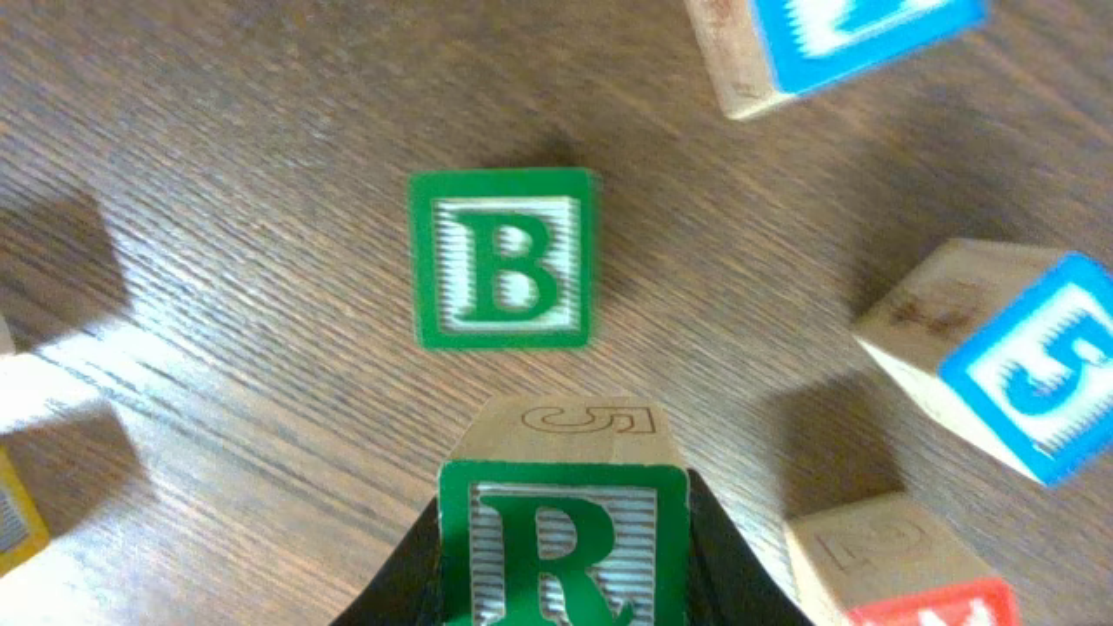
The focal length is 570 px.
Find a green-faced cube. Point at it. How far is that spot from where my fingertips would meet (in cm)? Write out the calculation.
Where the fingertips would meet: at (551, 513), depth ≈ 9.5 cm
Green-faced cube: at (505, 219), depth ≈ 9.3 cm
Forward = object depth - fingertip depth = 9.3 - 9.5 = -0.2 cm
Right of the fingertips ≈ -0.8 cm
Down from the fingertips ≈ -4.9 cm
Total distance = sqrt(forward^2 + right^2 + down^2) = sqrt((-0.2)^2 + (-0.8)^2 + (-4.9)^2) = 5.0 cm
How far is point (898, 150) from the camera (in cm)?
11.9
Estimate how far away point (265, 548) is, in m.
0.14
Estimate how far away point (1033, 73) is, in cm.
11.5
